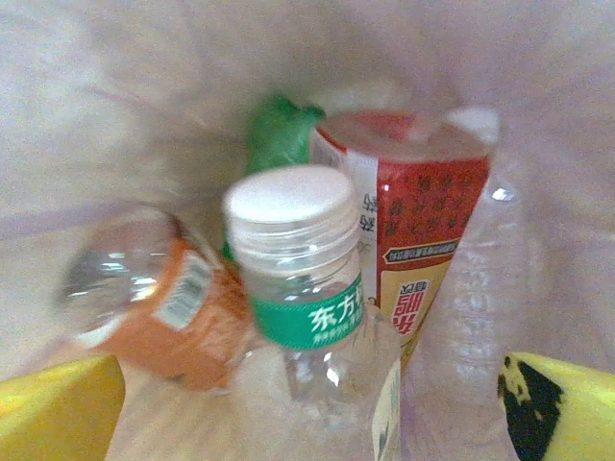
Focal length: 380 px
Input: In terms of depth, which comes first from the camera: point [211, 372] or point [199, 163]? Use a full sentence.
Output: The nearer to the camera, of point [211, 372] and point [199, 163], is point [211, 372].
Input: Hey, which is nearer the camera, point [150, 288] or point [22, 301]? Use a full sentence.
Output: Between point [150, 288] and point [22, 301], the one closer to the camera is point [150, 288].
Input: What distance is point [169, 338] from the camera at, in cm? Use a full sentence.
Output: Judging by eye, point [169, 338] is 14.7 cm from the camera.
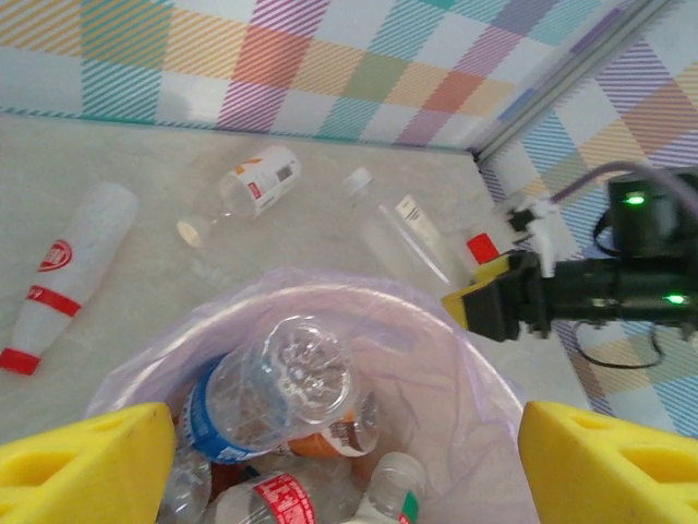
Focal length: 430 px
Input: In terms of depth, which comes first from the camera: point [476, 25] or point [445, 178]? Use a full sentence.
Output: The nearer to the camera, of point [476, 25] and point [445, 178], is point [476, 25].
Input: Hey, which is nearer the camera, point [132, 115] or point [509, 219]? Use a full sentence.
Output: Between point [132, 115] and point [509, 219], the one closer to the camera is point [509, 219].
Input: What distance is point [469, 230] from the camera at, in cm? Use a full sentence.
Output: Judging by eye, point [469, 230] is 80.8 cm from the camera.
